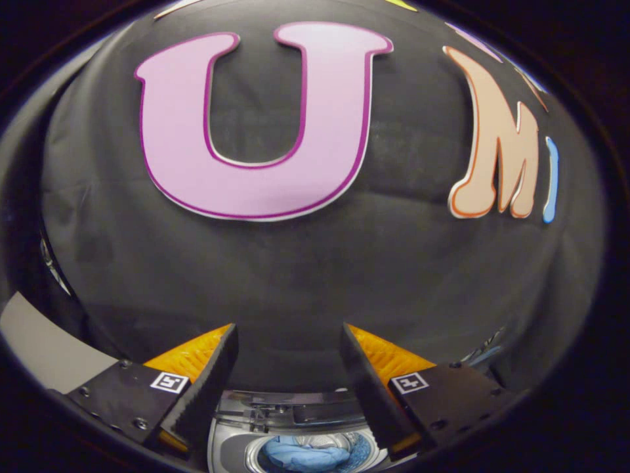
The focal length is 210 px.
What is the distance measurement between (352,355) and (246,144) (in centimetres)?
22.7

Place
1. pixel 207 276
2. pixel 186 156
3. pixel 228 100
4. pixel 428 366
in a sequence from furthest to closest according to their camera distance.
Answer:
pixel 207 276 → pixel 186 156 → pixel 228 100 → pixel 428 366

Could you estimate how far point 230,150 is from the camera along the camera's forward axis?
194 millimetres

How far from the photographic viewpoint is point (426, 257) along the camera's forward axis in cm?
28.4

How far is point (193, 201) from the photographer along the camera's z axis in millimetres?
225

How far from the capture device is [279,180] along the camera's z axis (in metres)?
0.215

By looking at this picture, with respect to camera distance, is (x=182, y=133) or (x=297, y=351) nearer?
(x=182, y=133)

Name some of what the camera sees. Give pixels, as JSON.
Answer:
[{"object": "raised lid", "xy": [297, 412]}]

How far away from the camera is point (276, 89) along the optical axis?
0.159 metres

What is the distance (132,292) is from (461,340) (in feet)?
2.870

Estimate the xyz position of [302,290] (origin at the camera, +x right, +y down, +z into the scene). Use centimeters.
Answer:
(-1.7, 9.1, 30.6)

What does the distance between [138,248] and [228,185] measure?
0.694 ft

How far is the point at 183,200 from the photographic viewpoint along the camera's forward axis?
22.3cm

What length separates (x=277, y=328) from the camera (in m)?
0.349

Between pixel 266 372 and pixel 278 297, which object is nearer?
pixel 278 297

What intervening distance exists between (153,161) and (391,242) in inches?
12.61

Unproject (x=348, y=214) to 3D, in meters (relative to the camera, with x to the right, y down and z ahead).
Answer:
(0.038, -0.029, 0.241)

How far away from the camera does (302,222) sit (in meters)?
0.247
